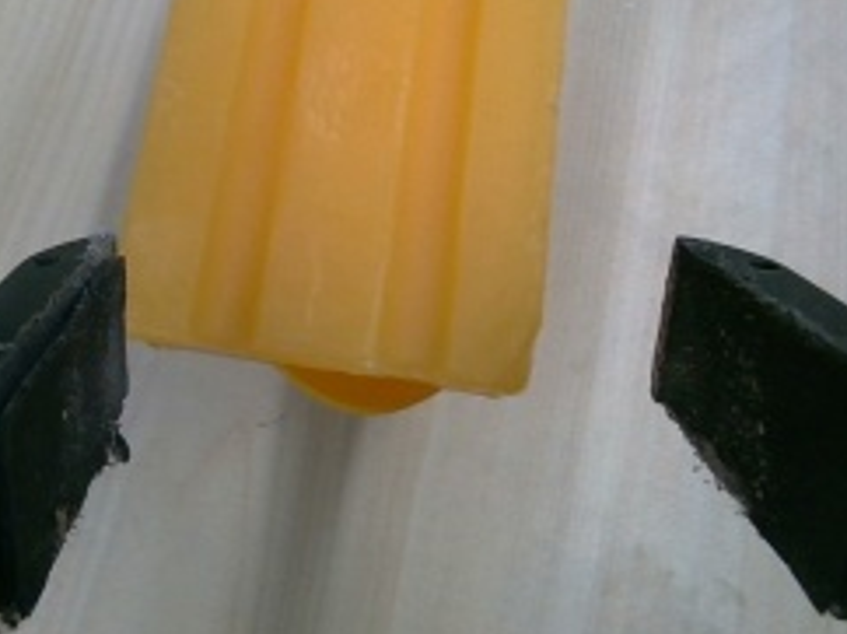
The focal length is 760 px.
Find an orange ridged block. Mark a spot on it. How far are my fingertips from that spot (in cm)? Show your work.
Where the fingertips would meet: at (390, 285), depth ≈ 11.4 cm
Orange ridged block: at (337, 222), depth ≈ 12.3 cm
Forward = object depth − fingertip depth = 12.3 − 11.4 = 0.9 cm
Right of the fingertips ≈ -0.8 cm
Down from the fingertips ≈ -1.0 cm
Distance = √(forward² + right² + down²) = √(0.9² + (-0.8)² + (-1.0)²) = 1.6 cm
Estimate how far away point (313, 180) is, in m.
0.12
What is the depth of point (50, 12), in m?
0.24
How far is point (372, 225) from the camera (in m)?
0.12
